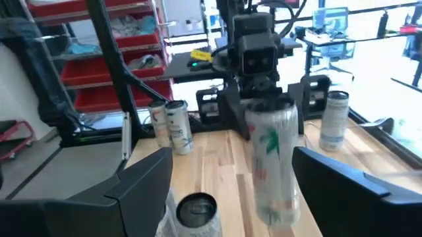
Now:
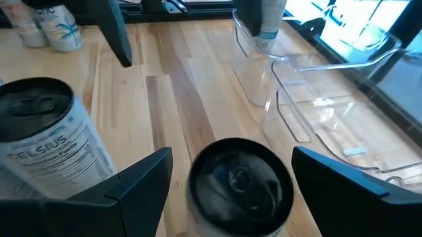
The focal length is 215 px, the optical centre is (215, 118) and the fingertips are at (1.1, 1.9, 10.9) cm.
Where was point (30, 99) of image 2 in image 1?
[199, 205]
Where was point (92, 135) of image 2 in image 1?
[221, 227]
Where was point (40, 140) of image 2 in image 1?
[204, 228]
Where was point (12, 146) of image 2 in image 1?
[193, 230]
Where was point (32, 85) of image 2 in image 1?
[200, 197]
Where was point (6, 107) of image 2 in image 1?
[190, 208]
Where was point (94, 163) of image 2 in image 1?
out of view
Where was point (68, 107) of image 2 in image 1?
[215, 211]
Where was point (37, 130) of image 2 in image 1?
[203, 223]
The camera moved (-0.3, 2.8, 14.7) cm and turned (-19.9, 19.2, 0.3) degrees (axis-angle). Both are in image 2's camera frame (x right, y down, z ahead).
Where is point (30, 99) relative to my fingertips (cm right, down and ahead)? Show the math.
Same point in image 1: (199, 205)
Lens distortion: small
Corrected for the turn = (199, 205) rotated by (19.9, -19.2, -0.3) degrees = (126, 129)
Parallax in x = 126 − 30 = 96 px
Pixels from centre = 126 − 215 = -89 px
Depth = (focal length × move right − pixels from centre × move ahead) ÷ parallax = (215 × (-0.3) − (-89) × 14.7) ÷ 96 = (-64.5 − (-1308.3)) ÷ 96 = 1243.8 ÷ 96 = 13.0 cm
Right of the camera ≈ -11.4 cm
Down from the camera ≈ -1.2 cm
From the fingertips = (right, down, depth) − fingertips = (-11.4, -1.2, 13.0) − (1.1, 1.9, 10.9) = (-12.5, -3.1, 2.1) cm
Is that point where the fingertips would close? no
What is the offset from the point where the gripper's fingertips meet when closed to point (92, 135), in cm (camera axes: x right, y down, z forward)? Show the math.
Same point in image 1: (221, 227)
Lens distortion: small
Corrected for the turn = (221, 227) rotated by (19.9, -19.2, -0.3) degrees = (150, 147)
Parallax in x = 150 − 92 = 58 px
Pixels from centre = 150 − 215 = -65 px
Depth = (focal length × move right − pixels from centre × move ahead) ÷ parallax = (215 × (-0.3) − (-65) × 14.7) ÷ 58 = (-64.5 − (-955.5)) ÷ 58 = 891 ÷ 58 = 15.4 cm
Right of the camera = (x − centre x) × depth ÷ focal length = (92 − 215) × 15.4 ÷ 215 = -8.8 cm
Down from the camera = (y − centre y) × depth ÷ focal length = (135 − 118) × 15.4 ÷ 215 = 1.2 cm
From the fingertips = (right, down, depth) − fingertips = (-8.8, 1.2, 15.4) − (1.1, 1.9, 10.9) = (-9.9, -0.7, 4.5) cm
Is that point where the fingertips would close? no
